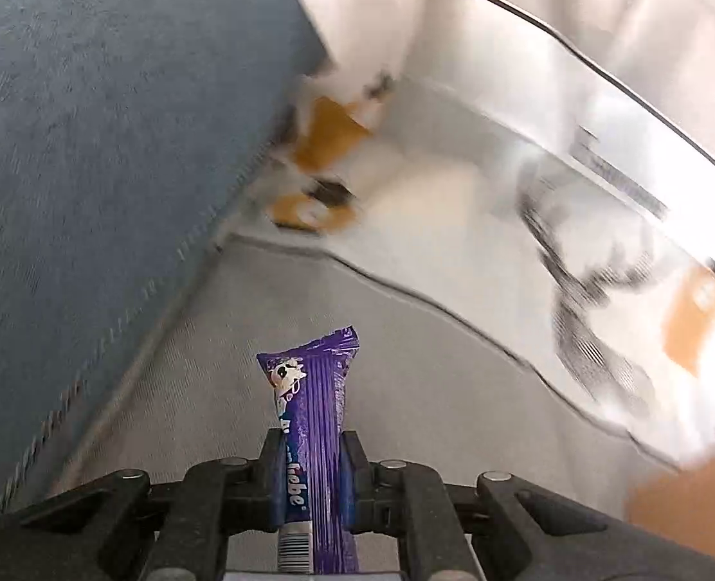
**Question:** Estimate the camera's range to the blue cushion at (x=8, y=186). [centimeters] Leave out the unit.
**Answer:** 9

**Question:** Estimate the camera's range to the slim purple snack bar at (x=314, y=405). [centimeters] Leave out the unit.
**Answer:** 14

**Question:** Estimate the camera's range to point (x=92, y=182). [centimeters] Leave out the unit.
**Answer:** 12

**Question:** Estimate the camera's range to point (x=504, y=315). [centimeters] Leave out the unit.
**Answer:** 33

